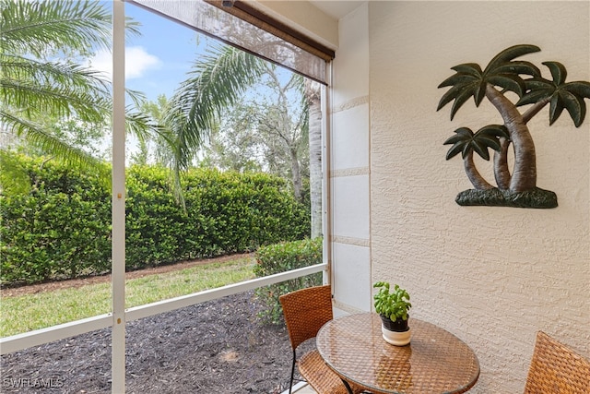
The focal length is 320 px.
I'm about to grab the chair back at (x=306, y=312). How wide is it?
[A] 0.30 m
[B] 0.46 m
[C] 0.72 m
B
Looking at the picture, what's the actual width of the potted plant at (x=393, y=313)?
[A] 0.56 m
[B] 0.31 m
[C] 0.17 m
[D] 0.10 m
C
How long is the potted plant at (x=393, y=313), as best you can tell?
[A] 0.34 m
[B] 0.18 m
A
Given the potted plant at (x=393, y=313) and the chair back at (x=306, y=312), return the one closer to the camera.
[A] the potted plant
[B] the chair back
A
